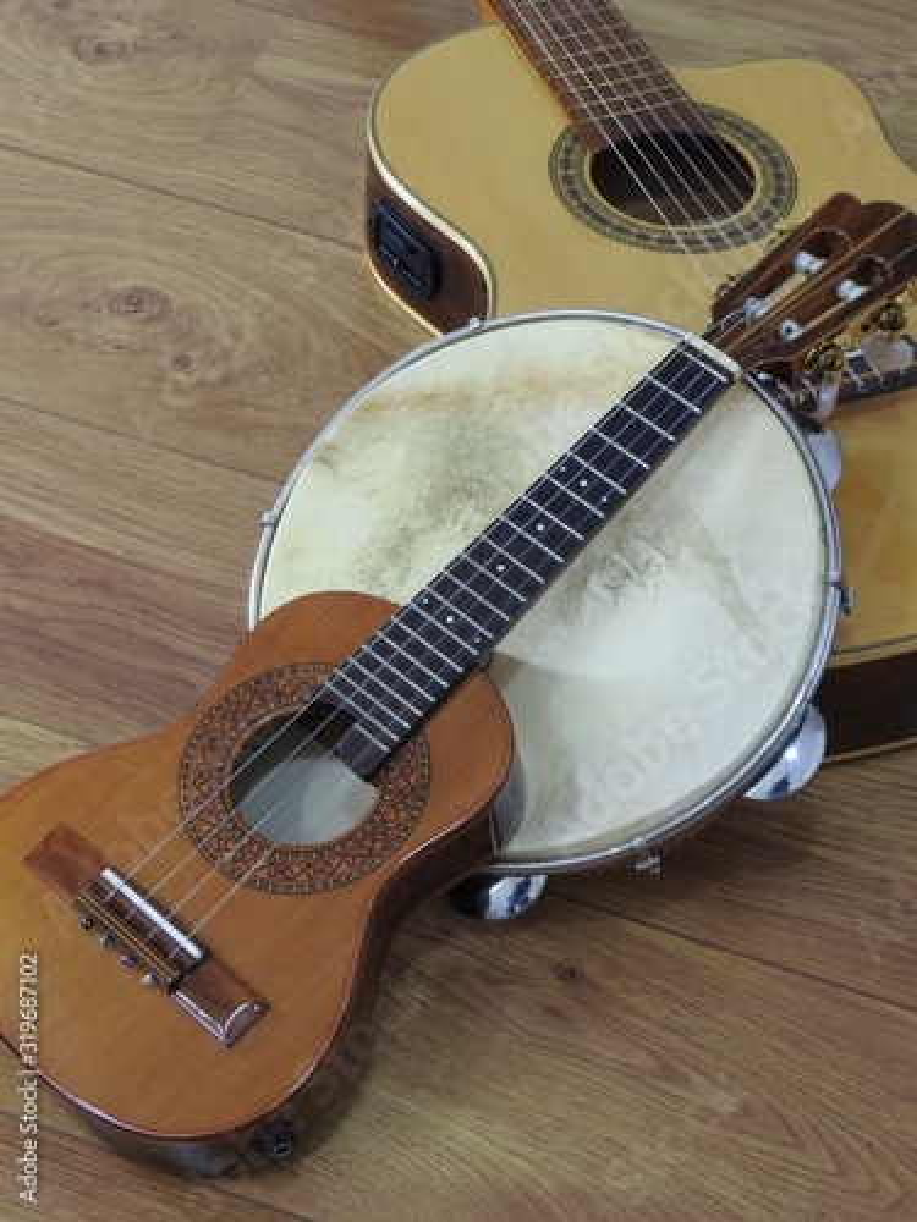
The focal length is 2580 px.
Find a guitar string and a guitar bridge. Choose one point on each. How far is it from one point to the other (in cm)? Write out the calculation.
Guitar string: pixel (294, 753), depth: about 108.3 cm
Guitar bridge: pixel (145, 934), depth: about 103.5 cm
Gap in the image plane: about 9.0 cm
Depth gap = 108.3 - 103.5 = 4.8 cm
Distance = sqrt(gap in the image plane^2 + depth gap^2) = sqrt(9.0^2 + 4.8^2) = 10.2 cm
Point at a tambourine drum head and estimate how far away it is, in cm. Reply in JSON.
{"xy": [624, 612], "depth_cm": 111.7}
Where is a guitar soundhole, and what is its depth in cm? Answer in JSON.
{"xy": [678, 186], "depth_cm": 132.7}
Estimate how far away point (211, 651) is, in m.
1.26
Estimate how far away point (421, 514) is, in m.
1.15
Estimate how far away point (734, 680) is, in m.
1.10
